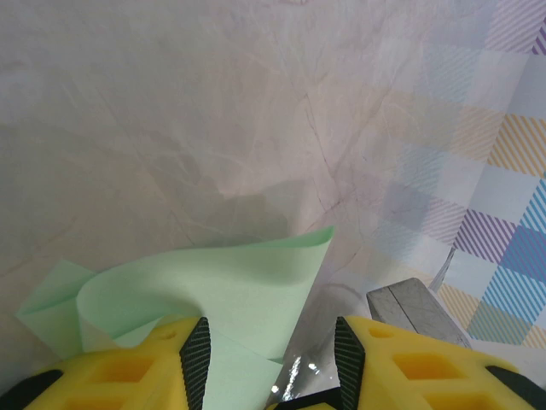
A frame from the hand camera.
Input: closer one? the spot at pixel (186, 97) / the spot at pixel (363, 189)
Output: spot at pixel (186, 97)
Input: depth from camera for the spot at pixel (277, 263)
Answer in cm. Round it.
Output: 10
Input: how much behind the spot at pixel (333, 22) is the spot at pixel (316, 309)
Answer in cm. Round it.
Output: 8
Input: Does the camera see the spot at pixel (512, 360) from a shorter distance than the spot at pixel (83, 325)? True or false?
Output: False
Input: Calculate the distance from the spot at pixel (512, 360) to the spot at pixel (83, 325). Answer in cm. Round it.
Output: 13
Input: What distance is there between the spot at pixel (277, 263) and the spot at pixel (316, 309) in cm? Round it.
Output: 8
